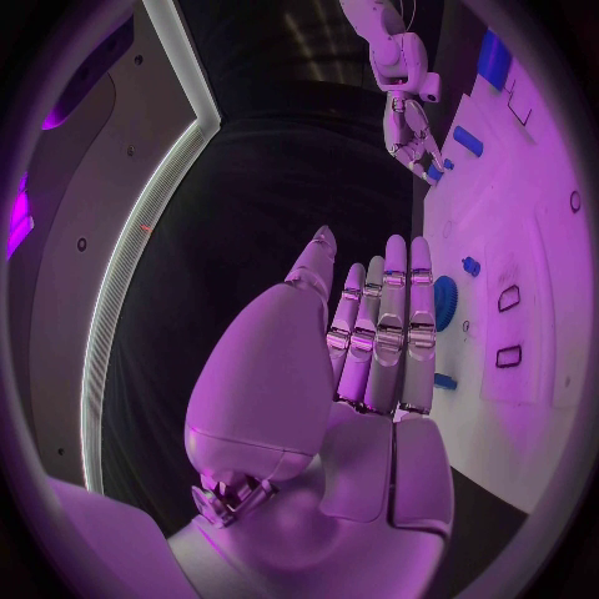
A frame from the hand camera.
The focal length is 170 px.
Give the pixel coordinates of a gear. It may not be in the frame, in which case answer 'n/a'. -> (444,303)
